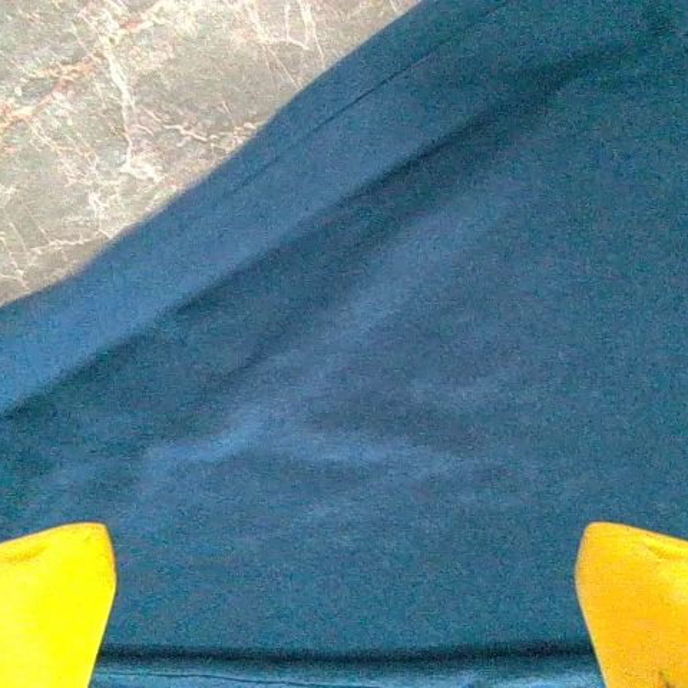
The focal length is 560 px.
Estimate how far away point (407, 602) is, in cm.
19.1
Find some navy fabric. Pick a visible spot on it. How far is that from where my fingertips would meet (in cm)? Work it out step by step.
Where the fingertips would meet: at (344, 550), depth ≈ 9.3 cm
Navy fabric: at (469, 318), depth ≈ 17.4 cm
Forward = object depth - fingertip depth = 17.4 - 9.3 = 8.1 cm
Right of the fingertips ≈ 3.9 cm
Down from the fingertips ≈ -4.2 cm
Total distance = √(forward² + right² + down²) = √(8.1² + 3.9² + (-4.2)²) = 9.9 cm
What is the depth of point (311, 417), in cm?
19.1
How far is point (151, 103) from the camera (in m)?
0.189
